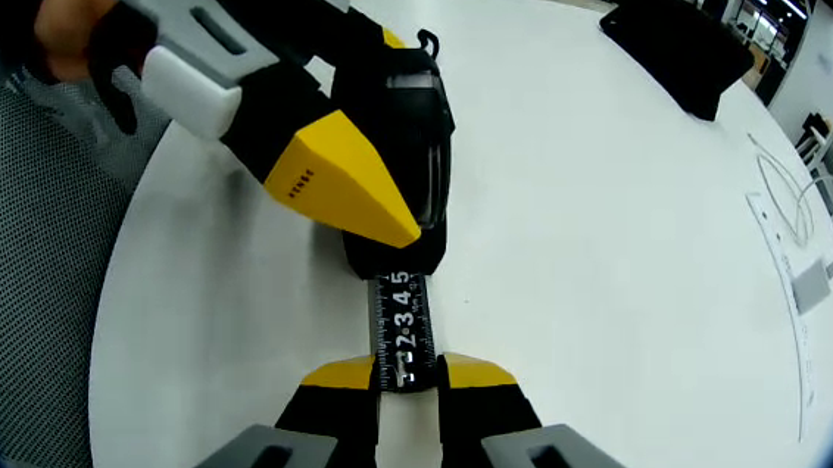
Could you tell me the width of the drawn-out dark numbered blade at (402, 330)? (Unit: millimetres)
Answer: 23 mm
